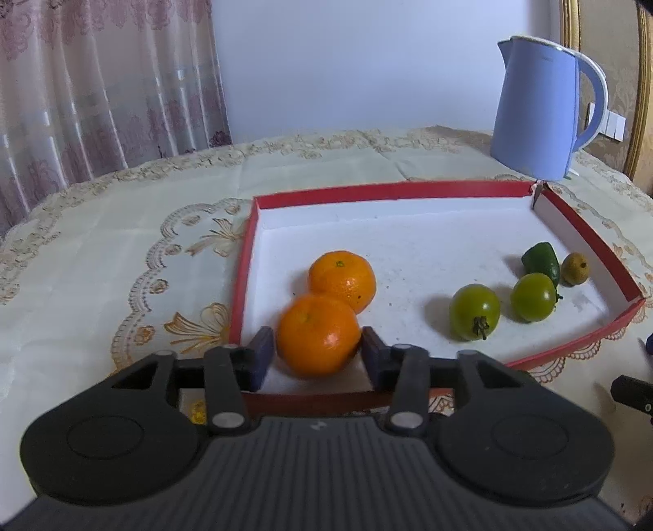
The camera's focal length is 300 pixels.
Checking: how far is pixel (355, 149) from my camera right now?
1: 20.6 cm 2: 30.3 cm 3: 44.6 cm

3

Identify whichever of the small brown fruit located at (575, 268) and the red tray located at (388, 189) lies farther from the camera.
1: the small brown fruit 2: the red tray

2

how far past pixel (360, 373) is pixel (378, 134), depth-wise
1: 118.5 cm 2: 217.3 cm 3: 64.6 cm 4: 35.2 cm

4

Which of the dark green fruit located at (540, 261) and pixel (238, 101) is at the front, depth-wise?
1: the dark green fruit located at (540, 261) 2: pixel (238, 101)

1

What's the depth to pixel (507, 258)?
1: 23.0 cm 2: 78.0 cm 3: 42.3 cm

1

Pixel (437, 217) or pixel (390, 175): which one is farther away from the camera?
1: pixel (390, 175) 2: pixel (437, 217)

1

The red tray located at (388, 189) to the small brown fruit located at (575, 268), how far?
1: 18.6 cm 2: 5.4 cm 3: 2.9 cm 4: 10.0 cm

1

